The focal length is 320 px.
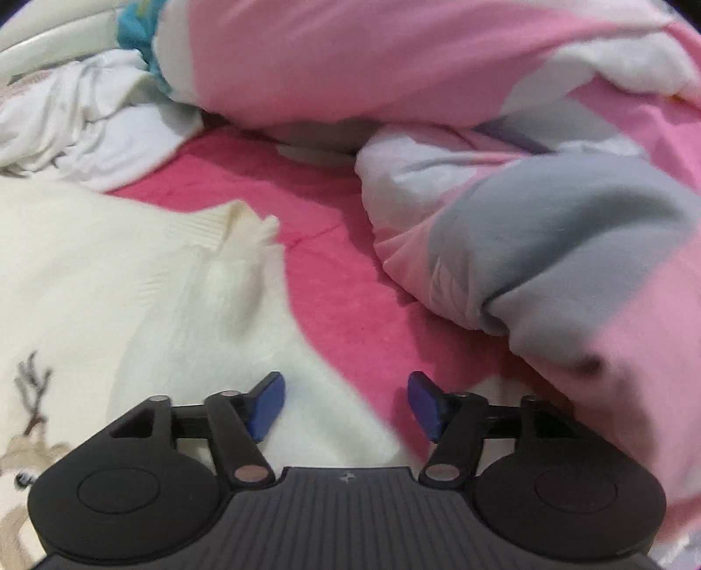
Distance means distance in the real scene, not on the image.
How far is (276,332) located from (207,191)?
17.1cm

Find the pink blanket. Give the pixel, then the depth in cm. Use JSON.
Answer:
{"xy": [329, 245], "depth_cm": 23.3}

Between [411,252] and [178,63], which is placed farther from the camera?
[178,63]

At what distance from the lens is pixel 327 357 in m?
0.177

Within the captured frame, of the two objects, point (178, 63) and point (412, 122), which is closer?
point (412, 122)

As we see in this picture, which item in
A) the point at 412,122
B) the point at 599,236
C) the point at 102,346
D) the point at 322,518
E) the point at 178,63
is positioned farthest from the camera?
the point at 178,63

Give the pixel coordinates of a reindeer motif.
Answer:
[31,421]

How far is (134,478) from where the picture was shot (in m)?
0.048

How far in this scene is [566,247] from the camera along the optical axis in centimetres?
9.4

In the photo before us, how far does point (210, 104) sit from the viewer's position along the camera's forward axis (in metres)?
0.267

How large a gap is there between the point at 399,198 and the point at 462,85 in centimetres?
8.4

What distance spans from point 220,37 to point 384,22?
0.446 feet

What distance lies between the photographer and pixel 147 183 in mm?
258

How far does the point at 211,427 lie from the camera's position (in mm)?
75

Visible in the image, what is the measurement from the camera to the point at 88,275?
6.43 inches

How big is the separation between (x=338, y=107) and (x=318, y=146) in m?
0.097

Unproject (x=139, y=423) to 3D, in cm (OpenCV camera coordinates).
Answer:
(-6.0, 3.5, 7.6)

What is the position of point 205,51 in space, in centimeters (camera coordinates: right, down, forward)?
(-12.1, -21.3, 19.9)

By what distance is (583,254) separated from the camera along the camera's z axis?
0.278 ft
